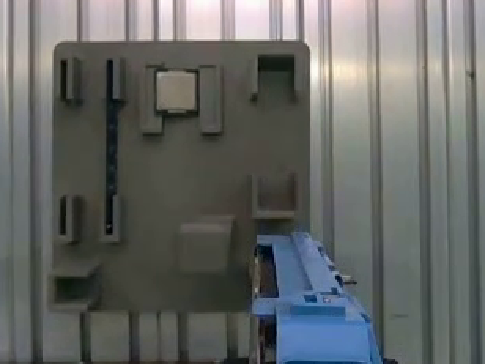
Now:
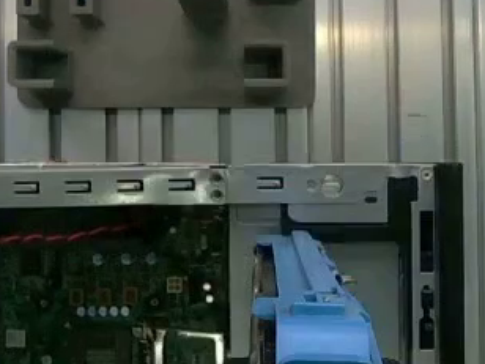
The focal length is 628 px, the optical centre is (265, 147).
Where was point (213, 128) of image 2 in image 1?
[222, 330]
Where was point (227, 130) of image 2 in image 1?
[234, 331]
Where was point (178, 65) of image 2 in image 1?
[193, 276]
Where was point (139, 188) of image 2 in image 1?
out of view
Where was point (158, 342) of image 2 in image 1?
out of view
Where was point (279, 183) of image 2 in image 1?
out of view
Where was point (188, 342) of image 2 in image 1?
out of view
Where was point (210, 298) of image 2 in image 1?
out of view
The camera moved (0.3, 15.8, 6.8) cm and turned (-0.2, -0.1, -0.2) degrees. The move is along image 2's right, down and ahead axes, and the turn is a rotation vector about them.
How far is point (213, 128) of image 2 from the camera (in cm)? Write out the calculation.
Same point in image 1: (222, 330)
Lens distortion: small
Without the rotation = (222, 330) rotated by (0.2, 0.1, 0.2) degrees = (223, 327)
Parallax in y = 327 - 128 = 199 px
Pixels from centre = 327 - 147 = 180 px
Depth = (focal length × move down - pixels from centre × move ahead) / parallax = (628 × 15.8 - 180 × 6.8) / 199 = (9922.4 - 1224) / 199 = 8698.4 / 199 = 43.7 cm
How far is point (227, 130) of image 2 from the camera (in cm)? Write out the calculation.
Same point in image 1: (234, 331)
Lens distortion: small
Without the rotation = (234, 331) rotated by (0.2, 0.1, 0.2) degrees = (234, 328)
Parallax in y = 328 - 130 = 198 px
Pixels from centre = 328 - 147 = 181 px
Depth = (focal length × move down - pixels from centre × move ahead) / parallax = (628 × 15.8 - 181 × 6.8) / 198 = (9922.4 - 1230.8) / 198 = 8691.6 / 198 = 43.9 cm
